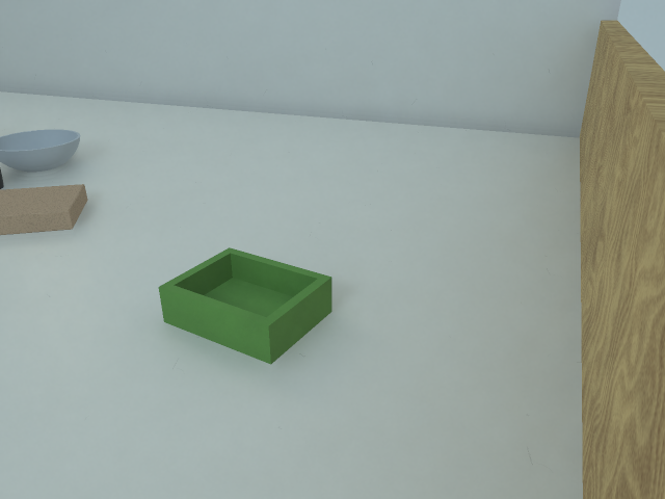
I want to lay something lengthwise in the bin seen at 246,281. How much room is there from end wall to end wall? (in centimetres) Roughly 7.6 cm.
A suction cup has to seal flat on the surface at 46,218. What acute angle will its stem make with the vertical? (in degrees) Roughly 89 deg.
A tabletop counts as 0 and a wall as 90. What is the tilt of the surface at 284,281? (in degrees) Roughly 90 deg.
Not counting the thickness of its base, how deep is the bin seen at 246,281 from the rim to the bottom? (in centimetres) Roughly 2.0 cm.
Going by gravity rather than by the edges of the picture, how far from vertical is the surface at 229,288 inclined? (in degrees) Roughly 90 deg.
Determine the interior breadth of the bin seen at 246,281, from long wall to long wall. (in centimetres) Roughly 5.6 cm.
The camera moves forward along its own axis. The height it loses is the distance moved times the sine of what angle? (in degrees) Roughly 25 deg.
